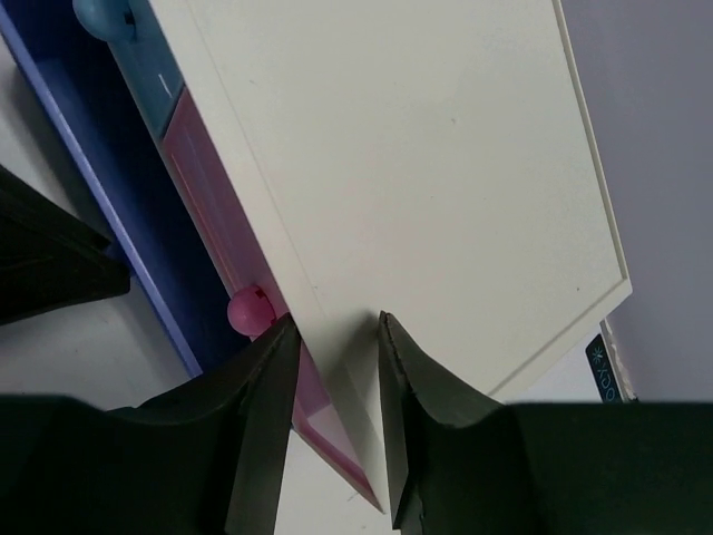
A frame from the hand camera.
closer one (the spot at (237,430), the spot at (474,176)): The spot at (237,430)
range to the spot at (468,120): 7.3 inches
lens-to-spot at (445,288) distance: 6.9 inches
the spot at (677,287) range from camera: 17.2 inches
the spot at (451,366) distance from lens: 6.9 inches
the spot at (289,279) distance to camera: 5.5 inches
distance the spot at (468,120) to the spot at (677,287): 15.0 inches
